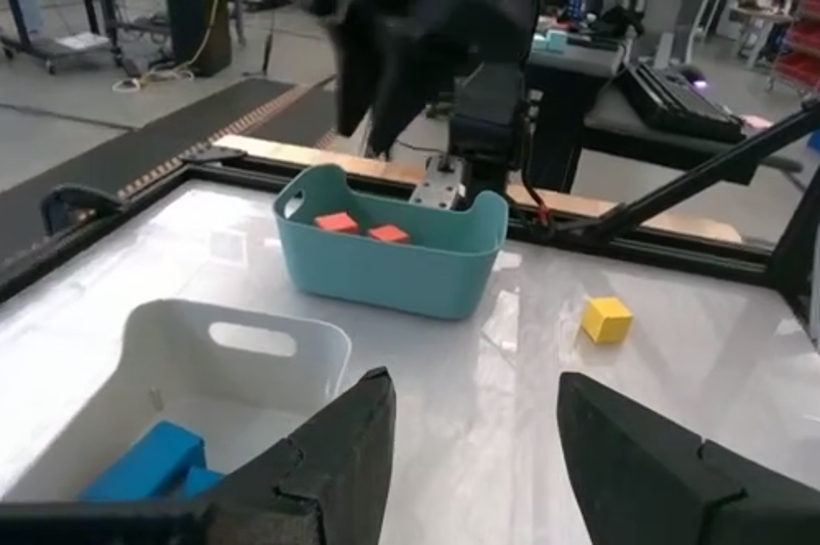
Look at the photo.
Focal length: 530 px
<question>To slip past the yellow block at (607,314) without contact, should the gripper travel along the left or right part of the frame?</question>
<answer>Left</answer>
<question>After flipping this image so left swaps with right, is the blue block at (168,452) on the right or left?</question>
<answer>Right</answer>
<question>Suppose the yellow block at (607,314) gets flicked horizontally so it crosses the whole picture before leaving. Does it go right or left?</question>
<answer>Left</answer>
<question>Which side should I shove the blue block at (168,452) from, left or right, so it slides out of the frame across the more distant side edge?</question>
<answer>Left</answer>
